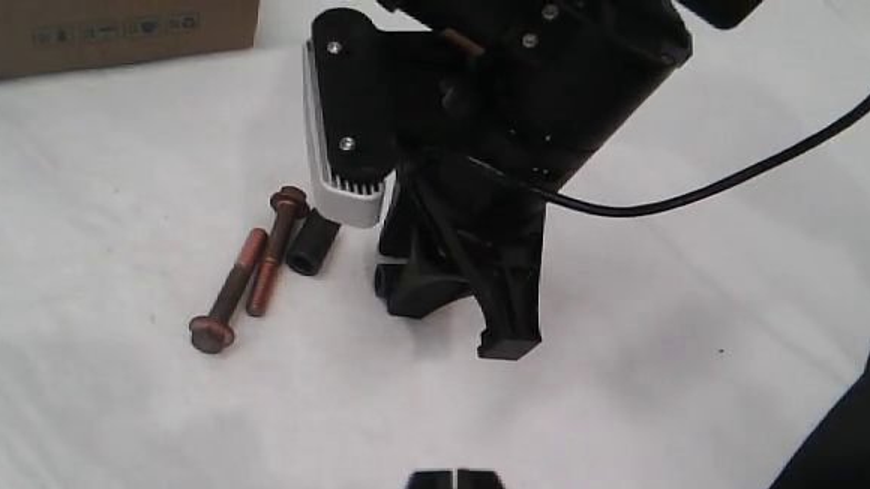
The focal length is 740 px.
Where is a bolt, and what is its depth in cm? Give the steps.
Location: (290, 206)
Endpoints: (265, 313), (293, 187)
Size in pixels = sqrt((293 - 265)^2 + (313 - 187)^2) = 129 px
True size: about 6.8 cm
Distance = focal length * true size / size in pixels = 740 * 6.8 / 129 = 39.0 cm
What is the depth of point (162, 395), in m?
0.324
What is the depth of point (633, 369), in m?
0.414
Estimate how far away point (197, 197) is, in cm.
37.8
